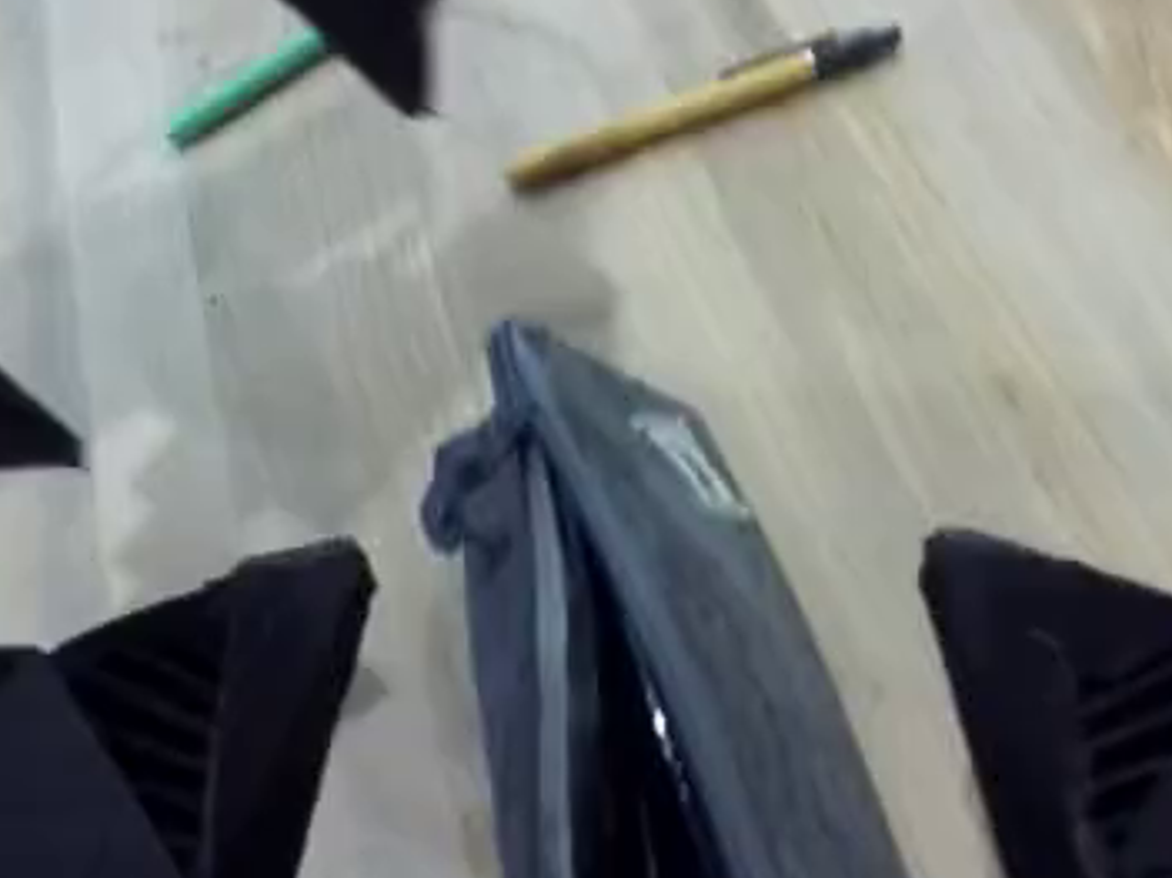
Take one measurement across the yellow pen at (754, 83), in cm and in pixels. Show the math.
Real size ≈ 14.3 cm
Edge pixels: (507, 175), (896, 31)
Size in the image = √((896 − 507)² + (175 − 31)²) = 415 px
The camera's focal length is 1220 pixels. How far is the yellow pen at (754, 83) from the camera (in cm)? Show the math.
Depth = focal length × real size ÷ size in the image = 1220 × 14.3 ÷ 415 = 42.0 cm
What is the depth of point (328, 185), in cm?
44.7
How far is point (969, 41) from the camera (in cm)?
42.6
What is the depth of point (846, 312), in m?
0.385
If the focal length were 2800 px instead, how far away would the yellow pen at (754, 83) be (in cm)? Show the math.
Depth = focal length × real size ÷ size in the image = 2800 × 14.3 ÷ 415 = 96.5 cm
